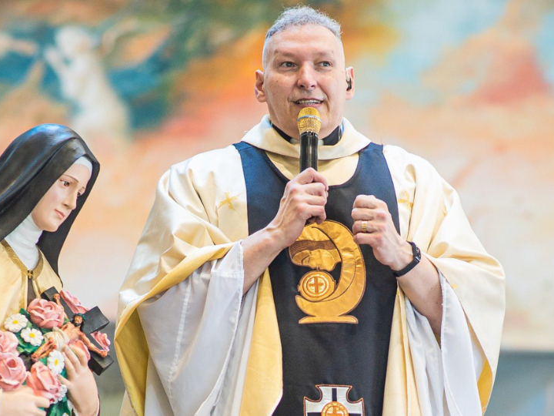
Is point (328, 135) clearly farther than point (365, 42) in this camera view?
No

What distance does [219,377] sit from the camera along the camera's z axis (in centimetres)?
607

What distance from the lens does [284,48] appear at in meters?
6.94

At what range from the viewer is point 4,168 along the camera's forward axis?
6388 millimetres

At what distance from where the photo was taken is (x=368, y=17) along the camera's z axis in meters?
12.5

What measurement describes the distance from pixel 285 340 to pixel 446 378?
617 mm

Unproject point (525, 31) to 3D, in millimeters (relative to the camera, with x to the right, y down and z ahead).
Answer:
(1802, -1277, 12138)

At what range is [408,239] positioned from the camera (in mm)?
6781

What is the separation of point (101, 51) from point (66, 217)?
231 inches

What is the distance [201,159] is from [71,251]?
4593mm

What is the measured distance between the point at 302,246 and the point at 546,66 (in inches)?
231

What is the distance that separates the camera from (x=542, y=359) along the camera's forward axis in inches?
425

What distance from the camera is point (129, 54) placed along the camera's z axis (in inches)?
491

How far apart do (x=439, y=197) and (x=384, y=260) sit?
1.02 metres

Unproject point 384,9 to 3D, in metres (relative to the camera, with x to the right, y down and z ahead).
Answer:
(0.80, -1.48, 12.46)

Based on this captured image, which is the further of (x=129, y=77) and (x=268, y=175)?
(x=129, y=77)

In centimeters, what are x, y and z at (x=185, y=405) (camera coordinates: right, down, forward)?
(-34, 72, 613)

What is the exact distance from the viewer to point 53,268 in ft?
22.1

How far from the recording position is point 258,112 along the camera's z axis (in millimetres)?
12422

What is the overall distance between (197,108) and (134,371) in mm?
5917

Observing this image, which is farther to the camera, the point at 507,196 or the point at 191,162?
the point at 507,196
